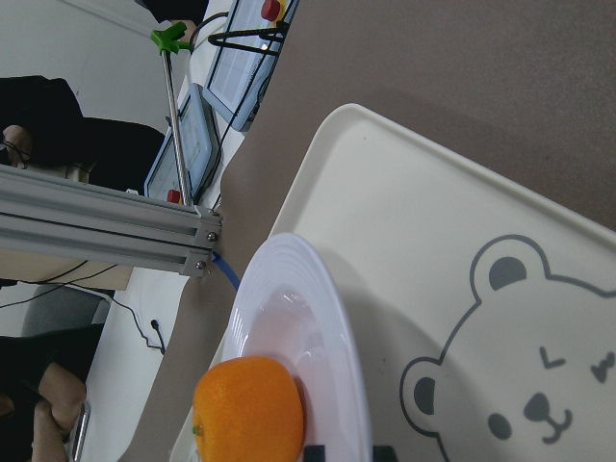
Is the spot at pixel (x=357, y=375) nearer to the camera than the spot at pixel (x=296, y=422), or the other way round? the spot at pixel (x=357, y=375)
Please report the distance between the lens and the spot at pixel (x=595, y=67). 179 millimeters
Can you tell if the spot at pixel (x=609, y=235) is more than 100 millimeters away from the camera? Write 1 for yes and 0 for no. 1
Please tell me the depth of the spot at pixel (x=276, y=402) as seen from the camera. 201 millimeters
